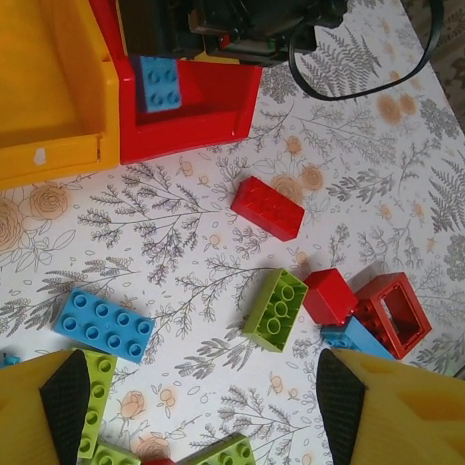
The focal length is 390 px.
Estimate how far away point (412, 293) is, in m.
0.383
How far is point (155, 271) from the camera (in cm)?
31.1
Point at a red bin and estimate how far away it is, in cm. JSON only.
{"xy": [192, 124], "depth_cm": 30.6}
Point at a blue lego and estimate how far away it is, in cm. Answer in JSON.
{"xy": [103, 324], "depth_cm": 26.7}
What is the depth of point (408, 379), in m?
0.072
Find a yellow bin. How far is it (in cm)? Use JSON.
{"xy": [23, 155], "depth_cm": 24.8}
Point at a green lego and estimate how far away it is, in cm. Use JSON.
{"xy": [276, 307], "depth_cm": 33.7}
